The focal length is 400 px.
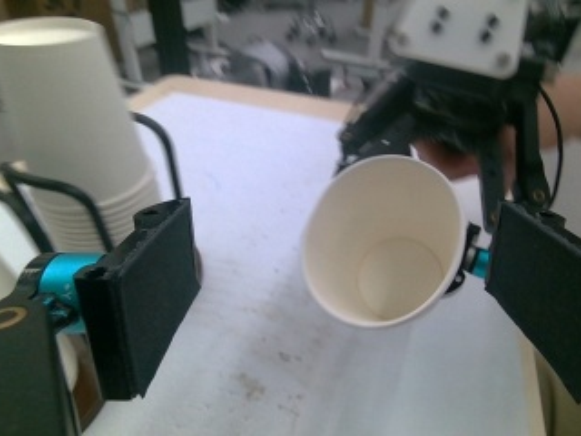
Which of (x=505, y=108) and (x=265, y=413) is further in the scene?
(x=265, y=413)

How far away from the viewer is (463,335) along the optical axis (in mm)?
295

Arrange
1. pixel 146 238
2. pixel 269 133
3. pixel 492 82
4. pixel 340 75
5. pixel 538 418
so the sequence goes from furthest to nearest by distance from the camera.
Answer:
pixel 340 75
pixel 269 133
pixel 538 418
pixel 492 82
pixel 146 238

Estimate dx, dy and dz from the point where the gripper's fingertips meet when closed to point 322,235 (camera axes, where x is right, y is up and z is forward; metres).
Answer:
(0.001, -0.001, 0.076)

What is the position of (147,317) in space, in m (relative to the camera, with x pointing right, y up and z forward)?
(-0.027, -0.019, 0.077)

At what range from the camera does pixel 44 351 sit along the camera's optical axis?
0.06 meters

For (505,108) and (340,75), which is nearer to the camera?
(505,108)

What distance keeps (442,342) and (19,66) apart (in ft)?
1.02

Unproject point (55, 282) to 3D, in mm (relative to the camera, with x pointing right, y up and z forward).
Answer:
(-46, -13, 80)

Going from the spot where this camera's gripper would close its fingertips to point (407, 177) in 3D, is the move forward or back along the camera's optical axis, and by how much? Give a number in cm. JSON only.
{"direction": "forward", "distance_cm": 6.3}

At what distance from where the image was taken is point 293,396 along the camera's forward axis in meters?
0.26

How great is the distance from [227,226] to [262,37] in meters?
2.94

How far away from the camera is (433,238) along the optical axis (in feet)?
0.58

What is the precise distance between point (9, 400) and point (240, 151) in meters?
0.47

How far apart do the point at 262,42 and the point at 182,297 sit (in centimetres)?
221.6

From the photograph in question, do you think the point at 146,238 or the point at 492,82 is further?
the point at 492,82

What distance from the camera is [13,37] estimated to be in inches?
7.81

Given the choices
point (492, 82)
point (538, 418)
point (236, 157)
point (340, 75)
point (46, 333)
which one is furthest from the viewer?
point (340, 75)

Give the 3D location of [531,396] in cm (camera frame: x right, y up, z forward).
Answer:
(16.2, -12.1, 25.7)

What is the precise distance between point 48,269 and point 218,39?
3.13m

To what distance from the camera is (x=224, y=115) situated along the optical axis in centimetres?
58.1

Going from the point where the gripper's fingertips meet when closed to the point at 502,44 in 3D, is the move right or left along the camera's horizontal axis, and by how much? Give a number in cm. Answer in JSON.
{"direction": "right", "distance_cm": 7.2}

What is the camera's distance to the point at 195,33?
265.7 centimetres

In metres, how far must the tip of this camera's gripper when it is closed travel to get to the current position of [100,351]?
0.07

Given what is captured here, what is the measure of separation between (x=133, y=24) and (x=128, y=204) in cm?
209.2

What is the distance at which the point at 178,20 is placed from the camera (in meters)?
1.24

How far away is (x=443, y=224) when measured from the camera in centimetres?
17.0
